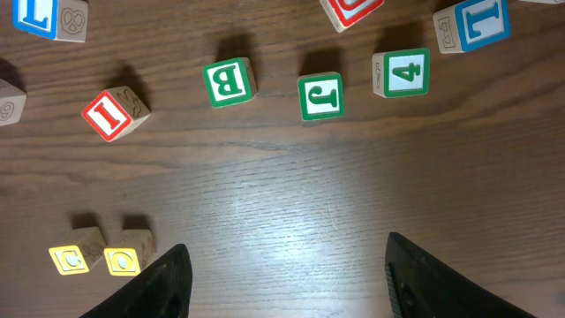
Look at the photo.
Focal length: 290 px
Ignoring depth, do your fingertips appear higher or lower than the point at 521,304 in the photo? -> higher
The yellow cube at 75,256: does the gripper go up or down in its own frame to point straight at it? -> down
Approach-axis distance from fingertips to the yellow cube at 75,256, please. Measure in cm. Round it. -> 12 cm
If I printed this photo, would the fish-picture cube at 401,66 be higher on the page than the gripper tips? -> yes
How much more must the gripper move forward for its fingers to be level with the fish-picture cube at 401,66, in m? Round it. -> 0.13 m
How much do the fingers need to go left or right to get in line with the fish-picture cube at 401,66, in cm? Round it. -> 8 cm right
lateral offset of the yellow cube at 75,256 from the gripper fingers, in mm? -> 186 mm left
